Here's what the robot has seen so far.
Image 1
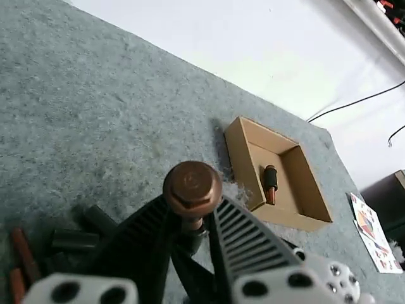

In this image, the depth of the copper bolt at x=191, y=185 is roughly ten centimetres.
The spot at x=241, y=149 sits forty-one centimetres from the camera.
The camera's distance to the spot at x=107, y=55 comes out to forty centimetres.
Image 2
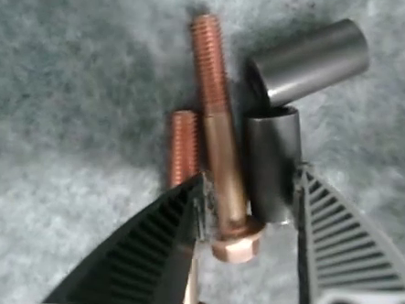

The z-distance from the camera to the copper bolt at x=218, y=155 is twelve centimetres.
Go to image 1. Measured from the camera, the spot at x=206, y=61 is fifty-five centimetres away.
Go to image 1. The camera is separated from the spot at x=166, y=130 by thirty-eight centimetres.
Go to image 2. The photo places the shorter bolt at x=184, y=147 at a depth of thirteen centimetres.
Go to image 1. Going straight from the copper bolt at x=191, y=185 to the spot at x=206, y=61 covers forty-eight centimetres.
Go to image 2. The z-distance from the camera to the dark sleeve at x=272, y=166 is twelve centimetres.
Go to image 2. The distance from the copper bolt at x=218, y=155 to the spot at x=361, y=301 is six centimetres.
